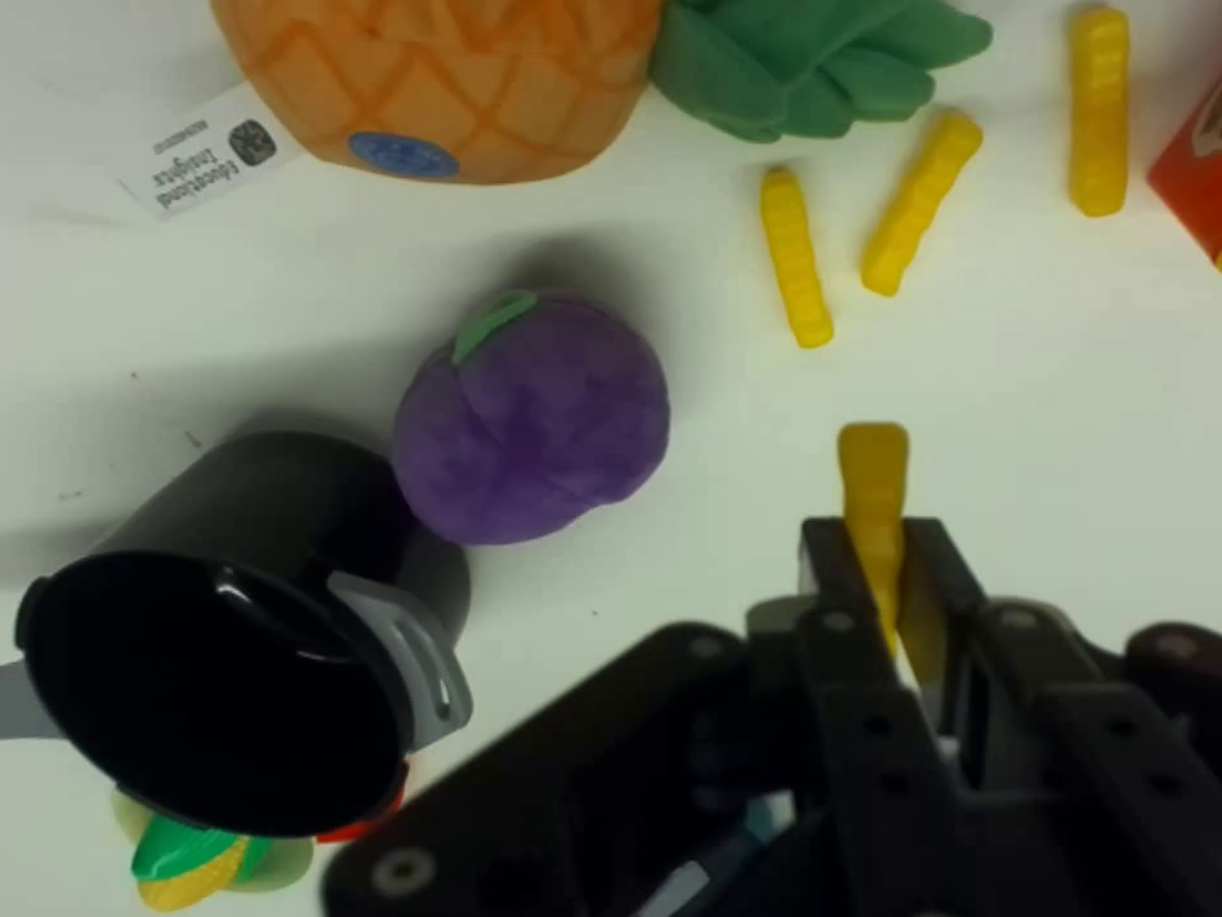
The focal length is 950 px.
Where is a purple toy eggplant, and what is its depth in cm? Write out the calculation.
Pixel: (533, 418)
Edge pixels: (395, 476), (656, 354)
Apparent size = √((656 − 395)² + (476 − 354)²) = 288 px
Physical size ≈ 8.2 cm
Distance = focal length × physical size ÷ apparent size = 950 × 8.2 ÷ 288 = 27.0 cm
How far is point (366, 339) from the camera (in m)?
0.309
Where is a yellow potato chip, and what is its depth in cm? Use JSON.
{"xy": [873, 457], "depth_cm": 17.3}
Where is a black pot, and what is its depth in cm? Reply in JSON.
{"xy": [389, 528], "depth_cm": 30.0}
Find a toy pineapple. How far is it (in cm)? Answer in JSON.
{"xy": [444, 76], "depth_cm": 19.2}
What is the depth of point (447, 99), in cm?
19.6
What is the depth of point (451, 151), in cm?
20.7
